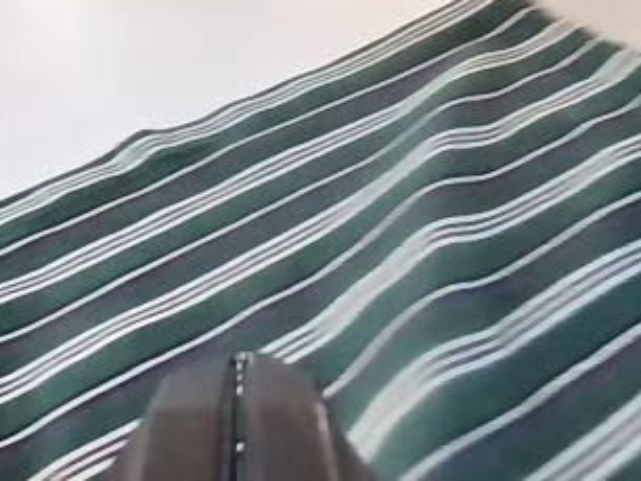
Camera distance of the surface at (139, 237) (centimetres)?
22.2 centimetres
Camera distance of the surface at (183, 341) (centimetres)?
18.9 centimetres
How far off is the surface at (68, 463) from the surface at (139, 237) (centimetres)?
8.8 centimetres
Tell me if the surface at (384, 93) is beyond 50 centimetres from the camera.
nope
